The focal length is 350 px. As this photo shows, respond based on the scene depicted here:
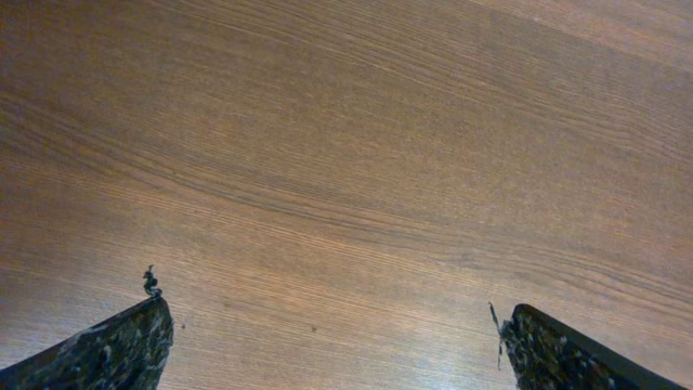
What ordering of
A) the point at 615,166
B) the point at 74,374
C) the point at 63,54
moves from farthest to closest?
the point at 615,166 > the point at 63,54 > the point at 74,374

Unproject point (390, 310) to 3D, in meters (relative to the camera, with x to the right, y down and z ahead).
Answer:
(0.043, 0.114, 0.349)

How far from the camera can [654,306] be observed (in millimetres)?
383

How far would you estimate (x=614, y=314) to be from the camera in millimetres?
377

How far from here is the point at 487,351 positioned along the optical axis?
359mm

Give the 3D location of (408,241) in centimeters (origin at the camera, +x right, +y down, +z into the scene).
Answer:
(6.1, 4.5, 35.3)

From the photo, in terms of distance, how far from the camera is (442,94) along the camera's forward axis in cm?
36.4

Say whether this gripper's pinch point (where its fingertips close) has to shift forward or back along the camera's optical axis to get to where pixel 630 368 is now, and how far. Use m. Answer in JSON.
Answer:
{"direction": "back", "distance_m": 0.032}

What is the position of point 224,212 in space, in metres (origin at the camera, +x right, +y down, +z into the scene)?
(-0.117, 0.016, 0.334)

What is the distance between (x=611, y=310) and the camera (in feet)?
1.235

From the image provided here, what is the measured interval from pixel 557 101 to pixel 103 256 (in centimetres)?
48.2

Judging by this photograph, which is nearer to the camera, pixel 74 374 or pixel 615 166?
pixel 74 374

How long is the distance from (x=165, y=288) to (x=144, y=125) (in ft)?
0.506

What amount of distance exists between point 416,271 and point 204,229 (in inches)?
8.27

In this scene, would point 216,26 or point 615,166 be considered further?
point 615,166

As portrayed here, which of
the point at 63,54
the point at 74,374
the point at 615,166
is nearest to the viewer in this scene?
the point at 74,374

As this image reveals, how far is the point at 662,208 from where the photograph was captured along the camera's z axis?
0.389 meters

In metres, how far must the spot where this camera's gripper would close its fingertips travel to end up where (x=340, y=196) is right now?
0.254

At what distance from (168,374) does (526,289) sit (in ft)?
1.188

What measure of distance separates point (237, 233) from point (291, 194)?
0.207 feet

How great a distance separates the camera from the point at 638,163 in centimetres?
38.8

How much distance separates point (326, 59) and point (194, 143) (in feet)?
0.502

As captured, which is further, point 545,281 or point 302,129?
point 545,281

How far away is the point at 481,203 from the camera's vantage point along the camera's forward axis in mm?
364

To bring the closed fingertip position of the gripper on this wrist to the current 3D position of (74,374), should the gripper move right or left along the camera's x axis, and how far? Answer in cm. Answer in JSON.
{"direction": "left", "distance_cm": 4.7}

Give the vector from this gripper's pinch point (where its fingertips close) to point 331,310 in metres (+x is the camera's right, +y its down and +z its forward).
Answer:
(-0.014, 0.078, 0.247)

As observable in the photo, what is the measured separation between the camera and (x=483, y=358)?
0.358m
